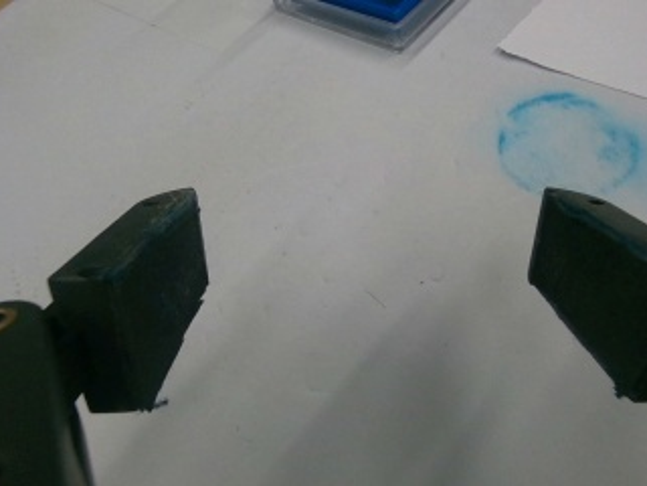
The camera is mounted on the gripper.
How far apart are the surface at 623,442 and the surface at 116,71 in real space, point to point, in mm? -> 282
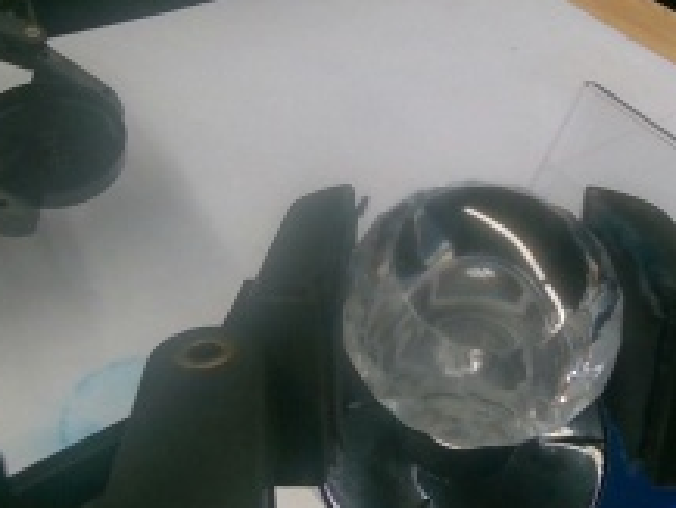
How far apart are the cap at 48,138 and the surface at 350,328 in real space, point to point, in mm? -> 216
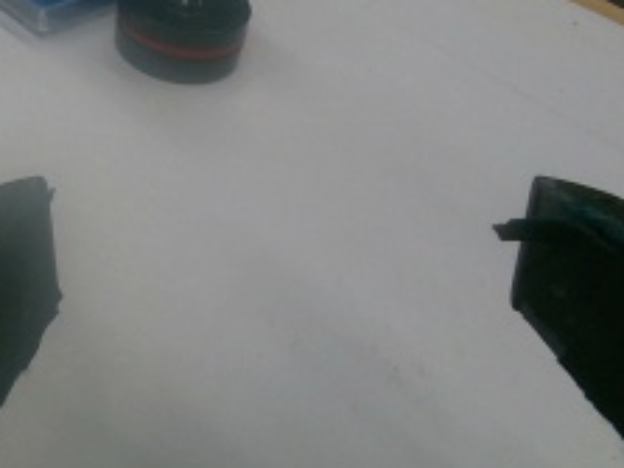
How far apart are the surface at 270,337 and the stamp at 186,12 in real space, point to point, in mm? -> 125
